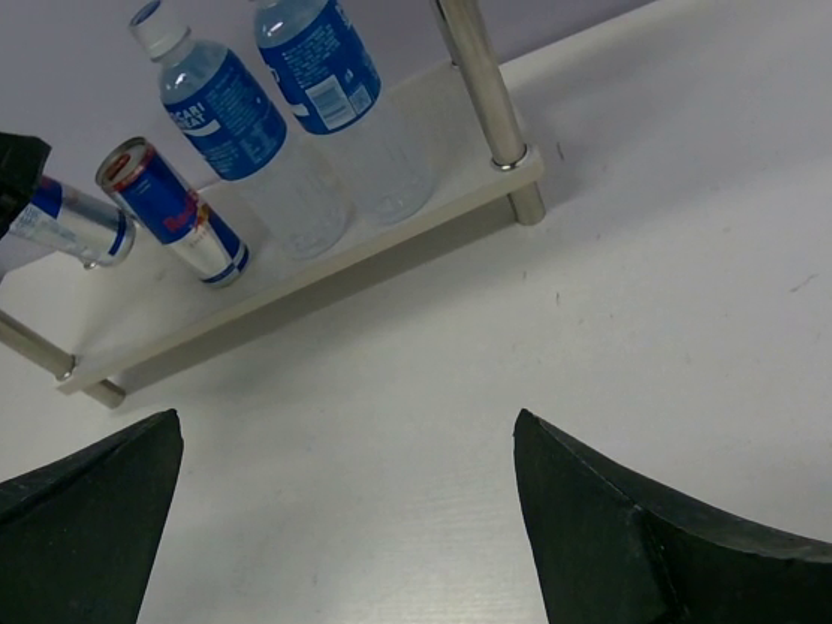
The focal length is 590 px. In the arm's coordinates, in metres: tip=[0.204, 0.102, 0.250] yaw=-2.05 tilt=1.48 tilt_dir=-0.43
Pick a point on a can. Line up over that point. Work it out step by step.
Can: at (135, 175)
Where the gripper would land: (560, 607)
Offset right in the image ≈ -0.221 m
Offset up in the image ≈ 0.286 m
Image right, in the arm's axes = (cos(yaw), sin(yaw)) = (cos(-2.05), sin(-2.05)) = (-0.461, -0.887)
Image up, in the arm's axes = (-sin(yaw), cos(yaw)) = (0.887, -0.461)
Move = offset right × image right + offset up × image up = -0.221 × (-0.461, -0.887) + 0.286 × (0.887, -0.461) = (0.356, 0.064) m
New position = tip + move = (0.204, 0.102) + (0.356, 0.064) = (0.560, 0.166) m
Distance to move = √(0.356² + 0.064²) = 0.362 m
Already lined up (within 0.02 m)? 0.362 ≥ 0.02, so no
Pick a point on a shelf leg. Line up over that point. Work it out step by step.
Shelf leg: at (461, 23)
Where the gripper would land: (560, 607)
Offset right in the image ≈ 0.032 m, ignoring height (the point only appears left of the landing spot because of the viewpoint)
Offset up in the image ≈ 0.303 m
Image right, in the arm's axes = (cos(yaw), sin(yaw)) = (cos(-2.05), sin(-2.05)) = (-0.461, -0.887)
Image up, in the arm's axes = (-sin(yaw), cos(yaw)) = (0.887, -0.461)
Move = offset right × image right + offset up × image up = 0.032 × (-0.461, -0.887) + 0.303 × (0.887, -0.461) = (0.254, -0.168) m
New position = tip + move = (0.204, 0.102) + (0.254, -0.168) = (0.458, -0.066) m
Distance to move = √(0.254² + (-0.168)²) = 0.305 m
Already lined up (within 0.02 m)? 0.305 ≥ 0.02, so no
